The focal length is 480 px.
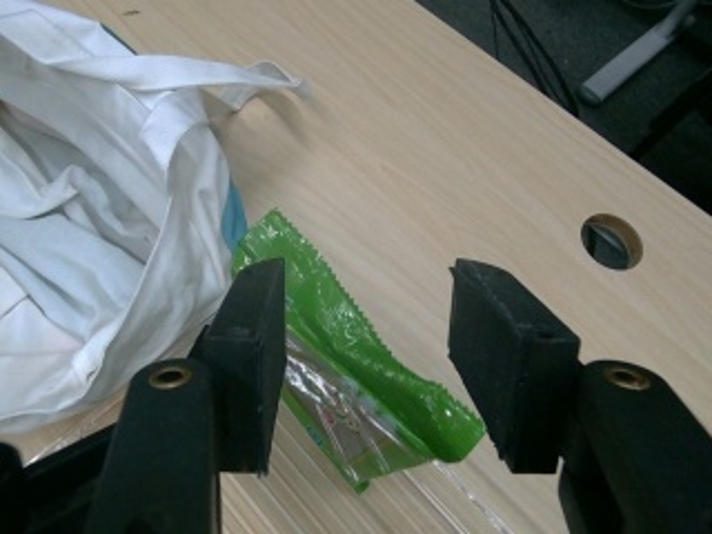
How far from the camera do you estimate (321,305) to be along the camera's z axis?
18.0cm

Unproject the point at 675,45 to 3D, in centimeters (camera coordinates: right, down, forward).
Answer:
(90.1, -62.8, 141.6)

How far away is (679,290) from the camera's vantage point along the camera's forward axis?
37.6 centimetres

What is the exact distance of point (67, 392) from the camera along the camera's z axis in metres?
0.23

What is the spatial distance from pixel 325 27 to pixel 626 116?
3.715ft

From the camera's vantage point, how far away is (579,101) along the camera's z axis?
1.30 metres

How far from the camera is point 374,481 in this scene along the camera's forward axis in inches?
11.50

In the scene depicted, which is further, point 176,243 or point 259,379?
point 176,243

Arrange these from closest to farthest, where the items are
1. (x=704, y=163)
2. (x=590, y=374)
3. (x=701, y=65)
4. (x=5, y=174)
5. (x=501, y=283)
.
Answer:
(x=590, y=374)
(x=501, y=283)
(x=5, y=174)
(x=704, y=163)
(x=701, y=65)

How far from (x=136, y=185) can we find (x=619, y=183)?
373 mm

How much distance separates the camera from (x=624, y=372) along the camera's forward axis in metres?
0.07

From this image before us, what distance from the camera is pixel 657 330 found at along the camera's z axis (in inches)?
14.17

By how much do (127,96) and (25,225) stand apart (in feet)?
0.37

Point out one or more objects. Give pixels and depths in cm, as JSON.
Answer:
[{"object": "packet", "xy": [348, 334], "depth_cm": 17.8}]

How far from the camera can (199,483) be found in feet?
0.17

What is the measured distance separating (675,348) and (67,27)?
1.558 ft

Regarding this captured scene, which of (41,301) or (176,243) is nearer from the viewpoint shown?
(176,243)

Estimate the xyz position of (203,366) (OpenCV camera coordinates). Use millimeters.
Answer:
(-23, 15, 72)
